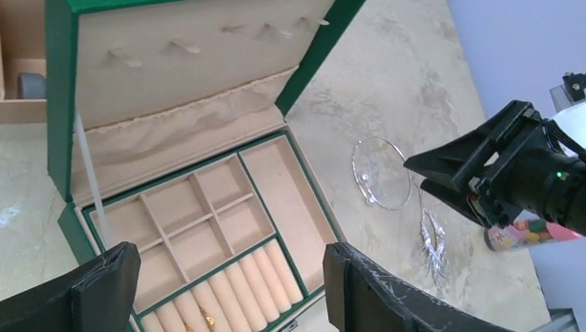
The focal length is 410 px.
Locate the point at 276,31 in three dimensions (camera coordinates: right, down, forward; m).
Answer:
(-0.013, -0.100, 0.310)

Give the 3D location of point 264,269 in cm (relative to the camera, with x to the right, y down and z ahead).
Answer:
(-2.6, 9.3, 36.2)

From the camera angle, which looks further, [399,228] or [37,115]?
[399,228]

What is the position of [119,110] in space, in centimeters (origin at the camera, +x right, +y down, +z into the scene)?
(-11.4, -3.7, 26.1)

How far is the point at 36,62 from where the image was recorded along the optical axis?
1.144ft

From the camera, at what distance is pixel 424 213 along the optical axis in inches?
24.02

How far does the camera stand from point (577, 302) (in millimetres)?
749

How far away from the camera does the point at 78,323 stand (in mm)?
91

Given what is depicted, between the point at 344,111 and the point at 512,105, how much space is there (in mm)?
223

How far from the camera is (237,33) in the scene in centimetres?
27.9

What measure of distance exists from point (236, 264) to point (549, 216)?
0.269m

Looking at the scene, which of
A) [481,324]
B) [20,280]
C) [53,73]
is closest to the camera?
[481,324]

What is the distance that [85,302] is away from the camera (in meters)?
0.094

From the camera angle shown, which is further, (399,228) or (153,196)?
(399,228)

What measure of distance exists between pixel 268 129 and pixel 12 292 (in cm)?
25.7

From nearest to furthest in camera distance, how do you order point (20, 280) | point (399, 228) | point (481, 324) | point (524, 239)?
point (481, 324)
point (20, 280)
point (399, 228)
point (524, 239)

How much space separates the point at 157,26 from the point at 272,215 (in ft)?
0.743

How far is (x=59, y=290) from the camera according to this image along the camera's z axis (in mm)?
89

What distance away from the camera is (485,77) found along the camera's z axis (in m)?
0.871

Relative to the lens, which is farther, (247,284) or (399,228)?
(399,228)

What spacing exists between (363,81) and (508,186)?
0.963 ft

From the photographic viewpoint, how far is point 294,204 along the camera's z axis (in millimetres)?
424

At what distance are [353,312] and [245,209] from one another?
275 mm
